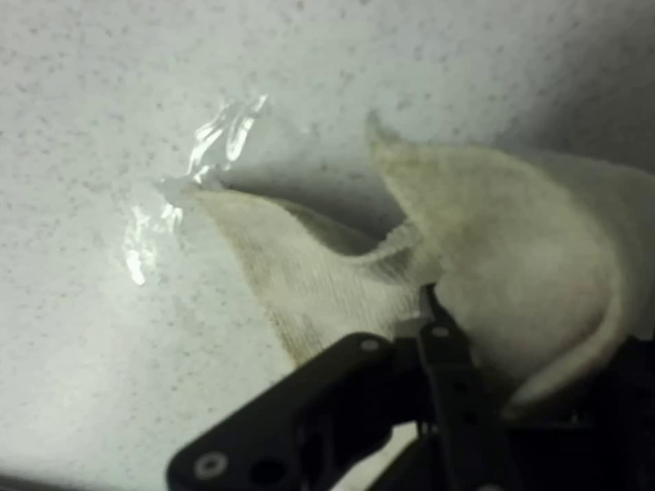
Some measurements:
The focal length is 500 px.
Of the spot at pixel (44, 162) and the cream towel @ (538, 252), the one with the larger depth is the spot at pixel (44, 162).
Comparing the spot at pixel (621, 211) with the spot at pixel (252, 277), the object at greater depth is the spot at pixel (252, 277).
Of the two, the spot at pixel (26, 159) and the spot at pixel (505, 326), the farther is the spot at pixel (26, 159).
